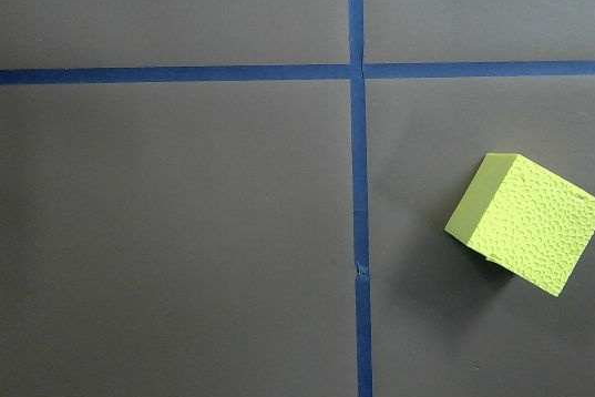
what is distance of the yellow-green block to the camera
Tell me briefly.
The yellow-green block sits 29.0 centimetres from the camera.
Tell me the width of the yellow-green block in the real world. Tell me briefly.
To grasp the yellow-green block, the gripper must open about 7.9 centimetres.
